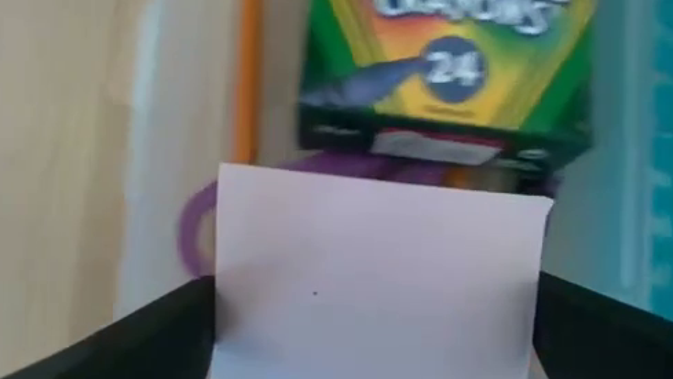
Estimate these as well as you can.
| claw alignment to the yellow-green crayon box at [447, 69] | Right by 16 mm, then up by 52 mm. |
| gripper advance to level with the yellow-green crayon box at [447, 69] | 12 mm. |
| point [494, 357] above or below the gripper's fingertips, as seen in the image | Below. |
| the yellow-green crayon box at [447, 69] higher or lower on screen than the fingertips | Higher. |
